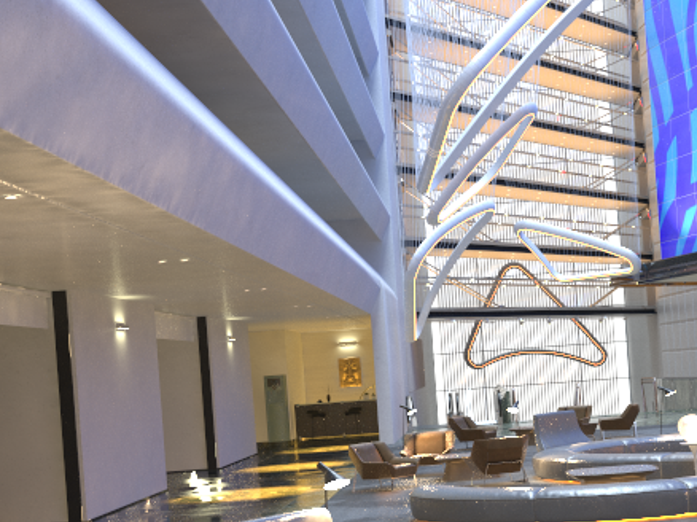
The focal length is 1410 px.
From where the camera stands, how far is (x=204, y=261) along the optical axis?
18254 millimetres

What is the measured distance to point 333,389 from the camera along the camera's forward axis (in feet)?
159

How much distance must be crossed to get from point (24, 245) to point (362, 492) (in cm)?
901

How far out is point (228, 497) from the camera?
23666mm

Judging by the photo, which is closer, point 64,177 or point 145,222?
point 64,177

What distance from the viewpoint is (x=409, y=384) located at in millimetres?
47430

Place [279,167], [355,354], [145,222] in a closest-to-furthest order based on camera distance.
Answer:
[145,222], [279,167], [355,354]

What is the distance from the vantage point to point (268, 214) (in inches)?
696

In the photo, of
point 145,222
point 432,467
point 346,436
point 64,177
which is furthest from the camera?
point 346,436

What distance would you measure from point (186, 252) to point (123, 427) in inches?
301

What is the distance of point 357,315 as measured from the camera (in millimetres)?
37783

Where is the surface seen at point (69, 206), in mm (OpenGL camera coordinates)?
(-2304, 442, -12103)

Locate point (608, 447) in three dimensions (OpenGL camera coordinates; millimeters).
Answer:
(4449, -3196, -23751)

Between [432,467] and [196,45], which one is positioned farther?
[432,467]

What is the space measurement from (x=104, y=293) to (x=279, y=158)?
30.7 feet

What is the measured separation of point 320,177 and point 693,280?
1755 cm

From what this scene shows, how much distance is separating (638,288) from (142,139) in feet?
178

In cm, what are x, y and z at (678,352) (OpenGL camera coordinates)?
(1448, -398, -6083)

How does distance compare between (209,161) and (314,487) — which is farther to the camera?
(314,487)

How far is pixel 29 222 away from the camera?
1301 centimetres

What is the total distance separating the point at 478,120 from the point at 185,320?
8.51m

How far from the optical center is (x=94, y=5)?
11008 mm

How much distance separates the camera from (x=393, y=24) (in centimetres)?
5052
